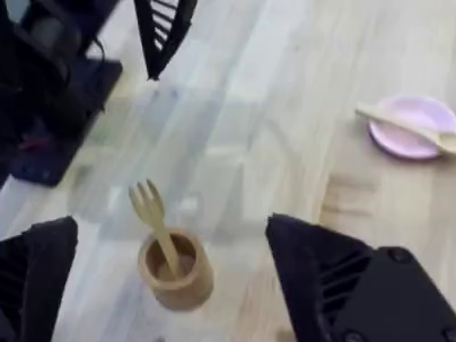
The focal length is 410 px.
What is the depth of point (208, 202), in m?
0.428
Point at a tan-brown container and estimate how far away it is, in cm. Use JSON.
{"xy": [181, 294], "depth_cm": 34.3}
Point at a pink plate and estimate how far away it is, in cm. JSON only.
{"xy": [419, 108], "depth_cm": 42.0}
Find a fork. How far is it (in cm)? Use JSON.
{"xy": [154, 207], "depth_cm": 34.3}
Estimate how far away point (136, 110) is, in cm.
51.0
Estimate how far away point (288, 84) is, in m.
0.480
